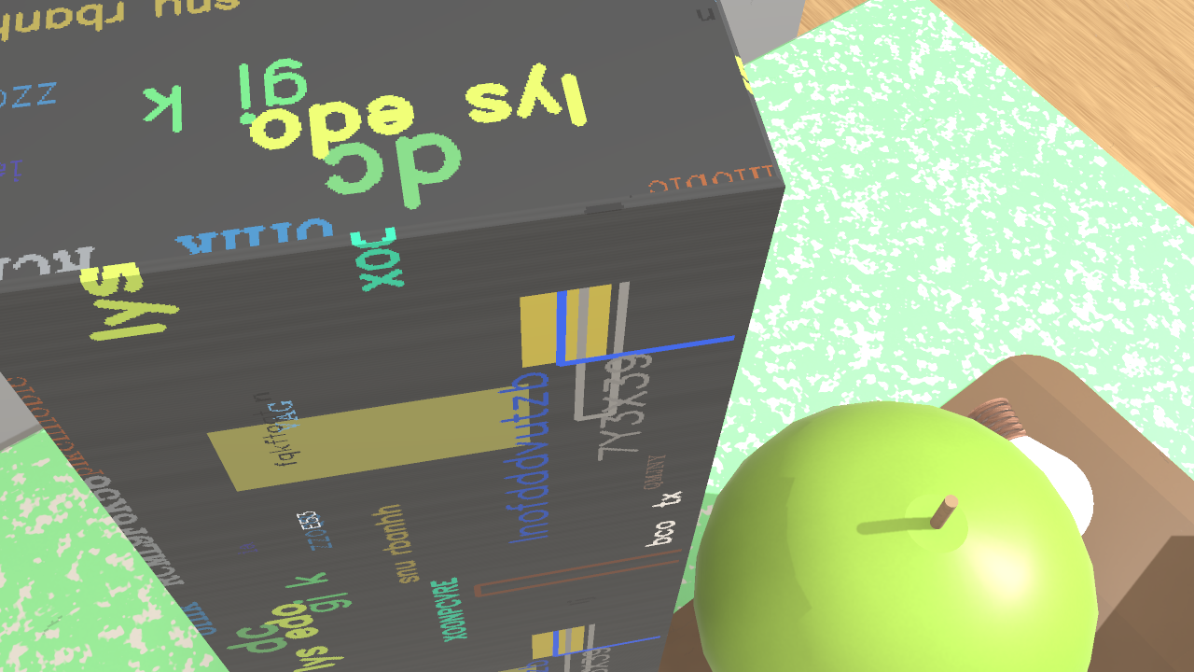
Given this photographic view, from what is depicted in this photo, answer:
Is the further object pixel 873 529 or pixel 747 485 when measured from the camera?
pixel 747 485

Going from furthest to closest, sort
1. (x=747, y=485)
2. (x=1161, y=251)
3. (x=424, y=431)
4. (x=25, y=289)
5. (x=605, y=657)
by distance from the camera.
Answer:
(x=1161, y=251)
(x=747, y=485)
(x=605, y=657)
(x=424, y=431)
(x=25, y=289)

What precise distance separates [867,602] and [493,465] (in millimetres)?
103

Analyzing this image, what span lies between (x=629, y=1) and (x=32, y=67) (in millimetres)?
59

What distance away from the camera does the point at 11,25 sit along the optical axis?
4.72 inches

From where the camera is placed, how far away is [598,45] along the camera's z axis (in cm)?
12.1

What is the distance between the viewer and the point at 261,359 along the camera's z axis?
121 millimetres

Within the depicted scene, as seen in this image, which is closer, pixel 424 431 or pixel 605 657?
pixel 424 431

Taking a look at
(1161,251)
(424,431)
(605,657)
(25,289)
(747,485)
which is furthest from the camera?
(1161,251)

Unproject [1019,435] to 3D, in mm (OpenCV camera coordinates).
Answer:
(106, 25, 307)

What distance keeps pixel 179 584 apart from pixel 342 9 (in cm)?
8.3

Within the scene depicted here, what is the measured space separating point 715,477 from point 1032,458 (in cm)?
7.9

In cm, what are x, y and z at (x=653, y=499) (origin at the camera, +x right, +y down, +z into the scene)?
(0.8, 2.3, 17.0)

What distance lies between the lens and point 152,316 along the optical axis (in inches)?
4.39

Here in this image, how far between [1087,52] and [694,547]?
1.167 m

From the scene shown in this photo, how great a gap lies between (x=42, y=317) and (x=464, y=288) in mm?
38

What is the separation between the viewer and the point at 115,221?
10.8cm

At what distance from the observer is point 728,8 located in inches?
18.30

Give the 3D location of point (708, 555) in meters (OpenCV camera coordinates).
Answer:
(0.023, 0.046, 0.255)

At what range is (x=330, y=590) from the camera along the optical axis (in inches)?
6.90

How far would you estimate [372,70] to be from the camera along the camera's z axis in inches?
4.66

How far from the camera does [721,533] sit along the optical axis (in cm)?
25.1
